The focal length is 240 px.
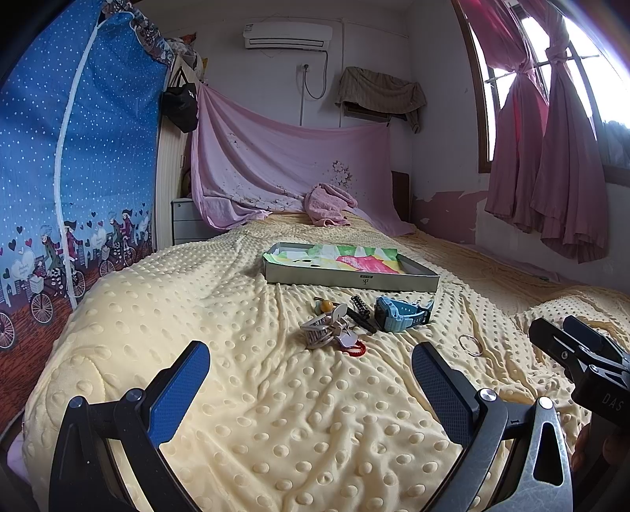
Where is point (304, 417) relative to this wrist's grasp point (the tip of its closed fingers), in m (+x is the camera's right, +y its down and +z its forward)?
(-0.005, 0.083, 0.044)

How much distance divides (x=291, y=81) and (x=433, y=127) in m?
1.281

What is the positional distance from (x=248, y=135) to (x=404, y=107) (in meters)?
1.374

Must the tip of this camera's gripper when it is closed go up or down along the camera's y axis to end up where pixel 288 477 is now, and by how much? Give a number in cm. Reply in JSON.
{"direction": "down", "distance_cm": 10.3}

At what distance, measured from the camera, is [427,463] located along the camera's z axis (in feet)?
0.392

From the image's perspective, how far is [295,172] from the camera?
1.778 m

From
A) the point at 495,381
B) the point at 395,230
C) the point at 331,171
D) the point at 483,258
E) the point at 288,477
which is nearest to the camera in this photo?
the point at 288,477

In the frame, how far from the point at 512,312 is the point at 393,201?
165.6cm

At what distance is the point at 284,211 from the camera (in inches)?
60.40

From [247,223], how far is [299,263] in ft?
3.179

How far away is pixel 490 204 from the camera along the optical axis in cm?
101.7

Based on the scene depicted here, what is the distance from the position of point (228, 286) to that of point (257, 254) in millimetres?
233

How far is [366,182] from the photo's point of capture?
1.904 m

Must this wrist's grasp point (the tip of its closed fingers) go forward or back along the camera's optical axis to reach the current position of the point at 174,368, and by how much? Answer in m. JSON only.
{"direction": "back", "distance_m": 0.050}

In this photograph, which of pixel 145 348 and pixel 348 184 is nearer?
pixel 145 348

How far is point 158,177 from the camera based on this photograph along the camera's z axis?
1183 mm

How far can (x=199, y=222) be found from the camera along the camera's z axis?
4.825ft

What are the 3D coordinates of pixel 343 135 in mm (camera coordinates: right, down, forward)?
(277, -1190, 1822)

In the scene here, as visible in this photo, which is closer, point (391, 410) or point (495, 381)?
point (391, 410)

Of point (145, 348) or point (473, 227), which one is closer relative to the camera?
point (145, 348)

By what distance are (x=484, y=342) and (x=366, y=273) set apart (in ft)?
0.774

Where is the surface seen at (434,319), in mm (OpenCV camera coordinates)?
(182, 66, 320)

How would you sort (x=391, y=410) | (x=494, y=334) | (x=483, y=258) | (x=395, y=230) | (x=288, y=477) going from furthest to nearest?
(x=395, y=230)
(x=483, y=258)
(x=494, y=334)
(x=391, y=410)
(x=288, y=477)

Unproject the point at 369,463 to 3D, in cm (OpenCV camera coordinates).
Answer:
(4.1, 13.3, 12.9)

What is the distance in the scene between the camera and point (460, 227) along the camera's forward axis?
139.9 cm

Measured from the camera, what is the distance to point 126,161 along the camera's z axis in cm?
75.4

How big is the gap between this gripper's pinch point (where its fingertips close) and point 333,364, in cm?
12.5
